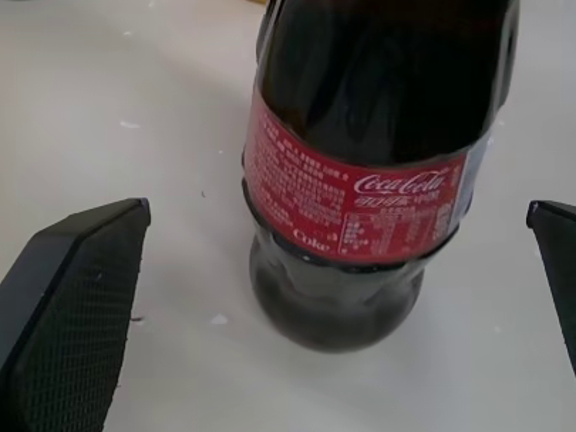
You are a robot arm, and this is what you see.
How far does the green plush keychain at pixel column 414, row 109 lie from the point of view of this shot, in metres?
I don't see any green plush keychain in this image.

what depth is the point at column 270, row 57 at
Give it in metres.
0.105 meters

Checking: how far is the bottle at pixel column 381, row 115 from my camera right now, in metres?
0.099 meters

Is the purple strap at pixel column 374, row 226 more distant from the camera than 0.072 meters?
This image doesn't seem to have a purple strap in it.

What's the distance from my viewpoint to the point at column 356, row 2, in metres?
0.088 meters

